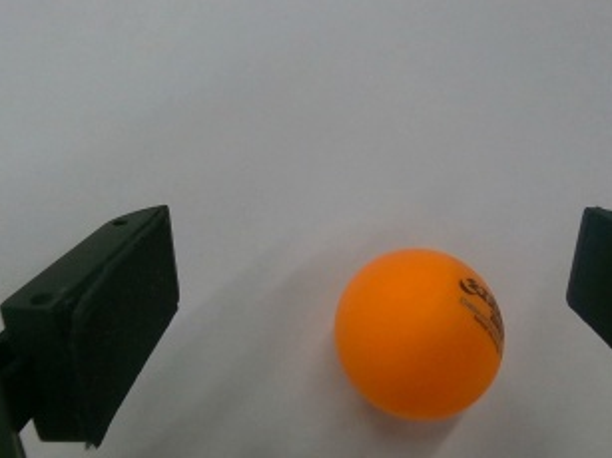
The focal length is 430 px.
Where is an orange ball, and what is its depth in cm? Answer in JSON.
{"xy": [419, 323], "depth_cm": 9.2}
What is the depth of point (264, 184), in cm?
14.6
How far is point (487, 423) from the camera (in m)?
0.117
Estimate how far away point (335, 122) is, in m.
0.162
